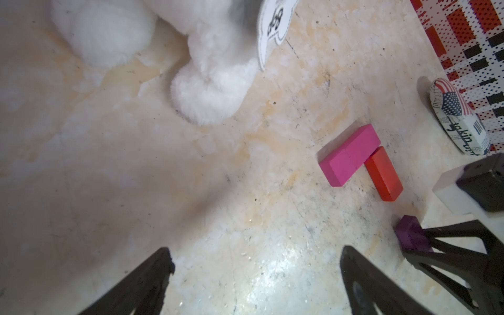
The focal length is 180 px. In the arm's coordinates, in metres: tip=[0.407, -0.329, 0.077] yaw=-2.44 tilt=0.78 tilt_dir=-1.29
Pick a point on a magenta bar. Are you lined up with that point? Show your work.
Magenta bar: pixel (351, 154)
Going straight down, the gripper lands at: (227, 235)
Gap right in the image: about 0.135 m
Gap up in the image: about 0.074 m
Image right, in the arm's axes = (cos(yaw), sin(yaw)) = (cos(-2.44), sin(-2.44)) = (-0.764, -0.645)
Image up, in the arm's axes = (-sin(yaw), cos(yaw)) = (0.645, -0.764)
Move = gap right * image right + gap up * image up = 0.135 * (-0.764, -0.645) + 0.074 * (0.645, -0.764) = (-0.055, -0.144) m
New position = tip + move = (0.407, -0.329) + (-0.055, -0.144) = (0.352, -0.473) m
Length of the move = sqrt((-0.055)^2 + (-0.144)^2) = 0.154 m
Lined up (within 0.02 m)? 0.154 >= 0.02, so no
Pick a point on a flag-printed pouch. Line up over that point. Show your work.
Flag-printed pouch: pixel (458, 117)
Going straight down, the gripper lands at: (227, 235)
Gap right in the image: about 0.368 m
Gap up in the image: about 0.150 m
Image right, in the arm's axes = (cos(yaw), sin(yaw)) = (cos(-2.44), sin(-2.44)) = (-0.764, -0.645)
Image up, in the arm's axes = (-sin(yaw), cos(yaw)) = (0.645, -0.764)
Move = gap right * image right + gap up * image up = 0.368 * (-0.764, -0.645) + 0.150 * (0.645, -0.764) = (-0.184, -0.352) m
New position = tip + move = (0.407, -0.329) + (-0.184, -0.352) = (0.223, -0.681) m
Length of the move = sqrt((-0.184)^2 + (-0.352)^2) = 0.397 m
Lined up before the move (within 0.02 m)? 0.397 >= 0.02, so no
